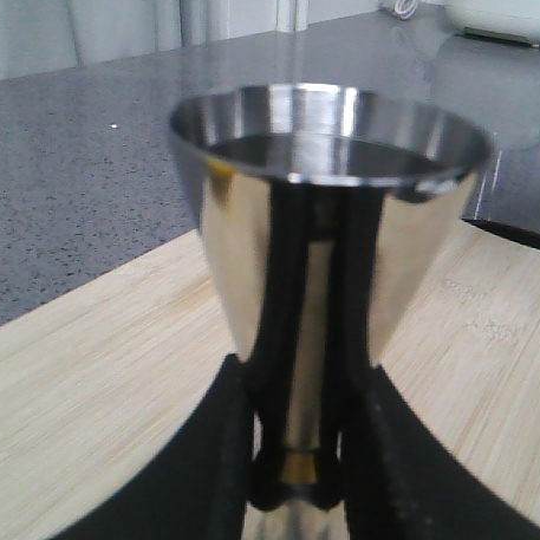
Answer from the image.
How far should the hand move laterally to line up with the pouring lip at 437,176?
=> Right by 0.015 m.
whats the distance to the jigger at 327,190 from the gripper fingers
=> About 0.067 m.
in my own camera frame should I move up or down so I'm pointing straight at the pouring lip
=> Up.
